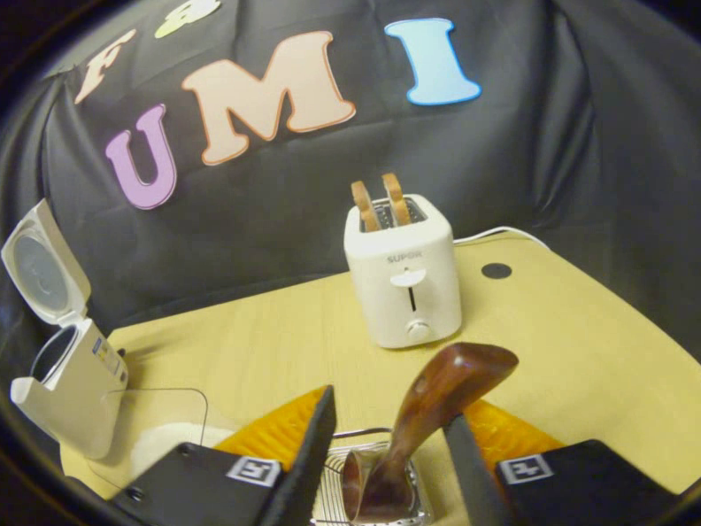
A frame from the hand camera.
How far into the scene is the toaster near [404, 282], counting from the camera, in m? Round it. 0.29
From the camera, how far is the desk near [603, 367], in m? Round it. 0.21
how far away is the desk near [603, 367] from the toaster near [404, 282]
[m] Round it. 0.27
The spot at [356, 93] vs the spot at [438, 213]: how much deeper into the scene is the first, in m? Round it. 0.19
